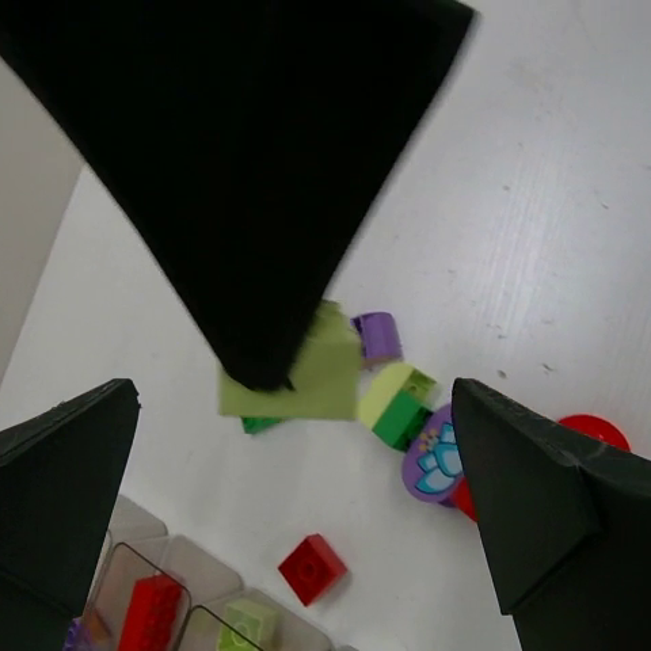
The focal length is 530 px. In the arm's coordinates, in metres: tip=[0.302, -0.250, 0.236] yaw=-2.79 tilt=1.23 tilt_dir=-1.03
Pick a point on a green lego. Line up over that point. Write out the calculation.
Green lego: at (402, 421)
Spot straight below the gripper: (289, 390)
Offset right in the image: about -0.026 m (as if seen from straight overhead; perspective puts the point's pixel right of the landing spot)
Offset up in the image: about 0.013 m (as if seen from straight overhead; perspective puts the point's pixel below the landing spot)
Image right, in the arm's axes = (cos(yaw), sin(yaw)) = (cos(-2.79), sin(-2.79)) = (-0.939, -0.344)
Image up, in the arm's axes = (-sin(yaw), cos(yaw)) = (0.344, -0.939)
Move = offset right * image right + offset up * image up = -0.026 * (-0.939, -0.344) + 0.013 * (0.344, -0.939) = (0.029, -0.003) m
Goal = tip + move = (0.302, -0.250) + (0.029, -0.003) = (0.331, -0.253) m
Length of the move = sqrt(0.029^2 + (-0.003)^2) = 0.029 m
Lined up before moving (within 0.02 m)? 0.029 >= 0.02, so no
